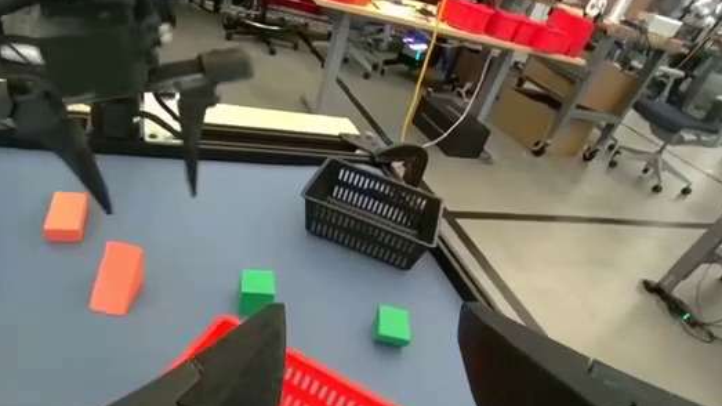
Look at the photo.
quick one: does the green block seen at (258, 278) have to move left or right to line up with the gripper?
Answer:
Right.
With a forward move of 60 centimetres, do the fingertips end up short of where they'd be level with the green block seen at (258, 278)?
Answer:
No.
